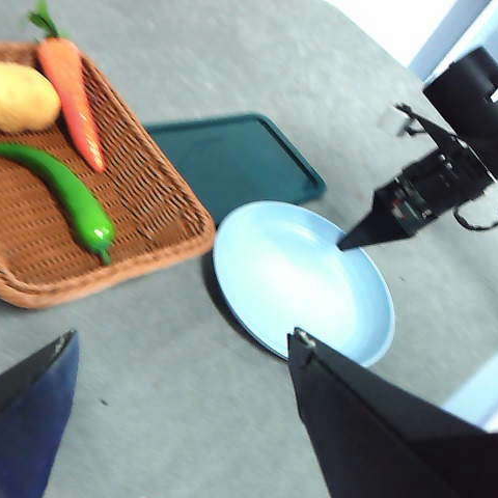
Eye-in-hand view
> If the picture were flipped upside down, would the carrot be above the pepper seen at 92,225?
No.
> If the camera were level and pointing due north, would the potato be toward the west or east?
West.
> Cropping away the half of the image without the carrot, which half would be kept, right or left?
Left.
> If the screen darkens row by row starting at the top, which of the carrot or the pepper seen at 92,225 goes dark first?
The carrot.
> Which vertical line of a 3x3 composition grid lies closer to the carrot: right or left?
Left.
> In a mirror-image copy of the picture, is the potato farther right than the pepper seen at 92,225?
Yes.
